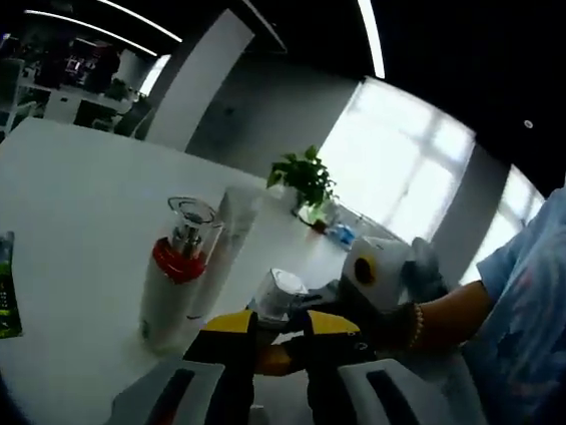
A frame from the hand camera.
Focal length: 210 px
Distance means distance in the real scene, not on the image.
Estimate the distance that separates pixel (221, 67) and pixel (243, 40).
Roughly 0.57 meters in a straight line.

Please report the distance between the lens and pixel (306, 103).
2.73 meters, roughly.

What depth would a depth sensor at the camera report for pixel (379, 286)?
Around 0.15 meters.

